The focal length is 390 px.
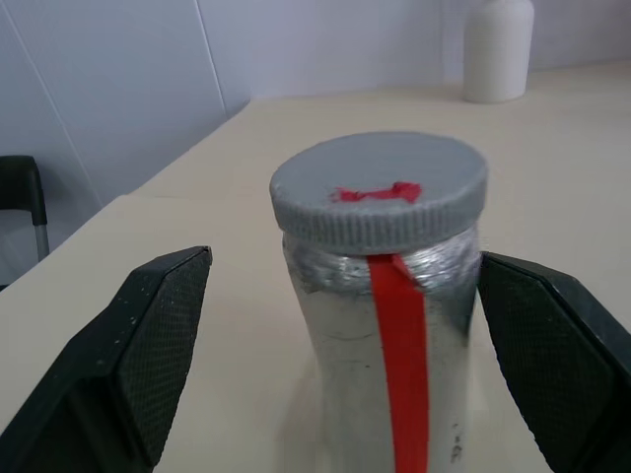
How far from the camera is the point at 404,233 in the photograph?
0.232 ft

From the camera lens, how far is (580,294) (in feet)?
0.228

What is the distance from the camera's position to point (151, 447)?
6.5 centimetres

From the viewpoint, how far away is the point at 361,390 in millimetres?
88

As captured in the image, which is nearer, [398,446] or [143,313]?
[143,313]

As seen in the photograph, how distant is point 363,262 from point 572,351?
0.038m

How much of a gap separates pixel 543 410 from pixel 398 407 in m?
0.029

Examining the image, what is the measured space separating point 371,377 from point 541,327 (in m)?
0.035

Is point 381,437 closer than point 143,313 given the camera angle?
No

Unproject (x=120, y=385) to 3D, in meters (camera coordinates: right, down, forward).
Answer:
(-0.029, 0.022, 0.058)

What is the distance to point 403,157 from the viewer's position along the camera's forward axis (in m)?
0.088

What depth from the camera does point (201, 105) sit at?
802 millimetres

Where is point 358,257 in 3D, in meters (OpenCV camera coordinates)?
(0.008, 0.004, 0.073)

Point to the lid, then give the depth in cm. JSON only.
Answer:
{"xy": [377, 192], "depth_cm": 7.5}

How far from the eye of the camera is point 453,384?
0.090m

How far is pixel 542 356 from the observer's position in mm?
71

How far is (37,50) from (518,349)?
1.025 metres
